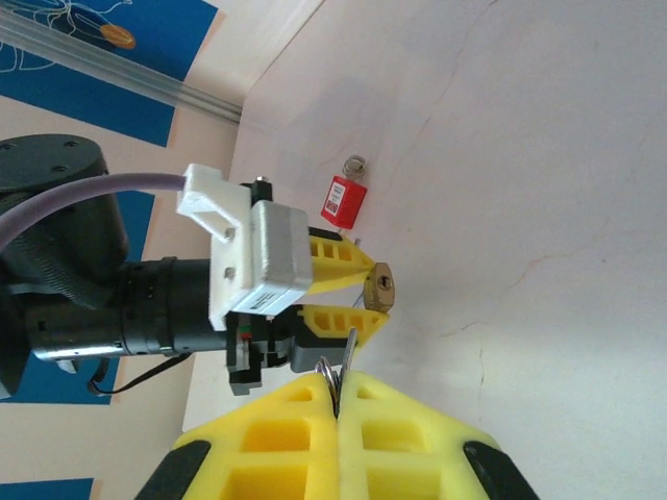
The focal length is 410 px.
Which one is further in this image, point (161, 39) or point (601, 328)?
point (161, 39)

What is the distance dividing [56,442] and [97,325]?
0.658 m

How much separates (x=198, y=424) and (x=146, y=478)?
18.9 centimetres

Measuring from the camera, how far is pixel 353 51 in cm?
49.5

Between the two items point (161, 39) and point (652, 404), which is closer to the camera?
point (652, 404)

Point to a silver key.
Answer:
(349, 353)

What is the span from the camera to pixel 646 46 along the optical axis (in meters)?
0.209

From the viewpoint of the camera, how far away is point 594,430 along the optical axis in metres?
0.191

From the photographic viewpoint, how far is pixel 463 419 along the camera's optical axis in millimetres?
253

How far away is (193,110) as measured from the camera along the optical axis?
2.968ft

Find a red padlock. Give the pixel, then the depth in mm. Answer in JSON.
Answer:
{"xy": [344, 201], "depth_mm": 398}

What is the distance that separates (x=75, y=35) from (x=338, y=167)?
25.62 inches

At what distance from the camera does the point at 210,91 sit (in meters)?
0.892

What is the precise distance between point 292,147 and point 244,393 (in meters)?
0.425

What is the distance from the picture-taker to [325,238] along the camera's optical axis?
259mm

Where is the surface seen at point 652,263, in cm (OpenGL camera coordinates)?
(14.8, -0.6, -18.6)

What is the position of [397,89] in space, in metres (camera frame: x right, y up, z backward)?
(0.064, 0.156, -0.396)

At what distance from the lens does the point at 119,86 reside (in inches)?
32.67

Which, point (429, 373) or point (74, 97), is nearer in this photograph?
point (429, 373)
